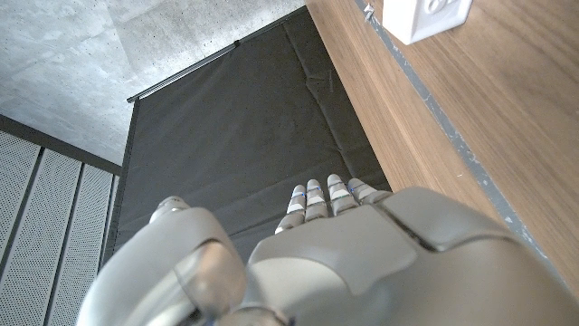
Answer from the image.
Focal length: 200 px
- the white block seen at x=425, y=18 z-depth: 18 cm
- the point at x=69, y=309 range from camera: 101 cm
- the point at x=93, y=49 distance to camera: 86 cm
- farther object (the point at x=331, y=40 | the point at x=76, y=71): the point at x=76, y=71
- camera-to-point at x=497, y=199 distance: 21 cm
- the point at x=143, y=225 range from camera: 64 cm
